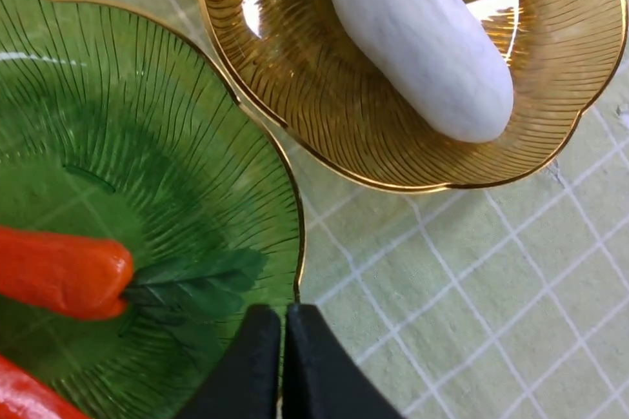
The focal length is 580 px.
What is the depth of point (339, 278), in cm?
31.9
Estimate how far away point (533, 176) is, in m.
0.354
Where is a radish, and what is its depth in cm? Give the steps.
Location: (424, 49)
Opposite edges: (383, 72), (471, 14)
Apparent size = √((471 − 383)² + (72 − 14)²) = 105 px
Real size ≈ 5.2 cm
Distance = focal length × real size ÷ apparent size = 580 × 5.2 ÷ 105 = 28.7 cm
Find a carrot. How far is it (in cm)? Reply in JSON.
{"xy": [4, 261], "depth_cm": 25.0}
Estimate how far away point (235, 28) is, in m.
0.300
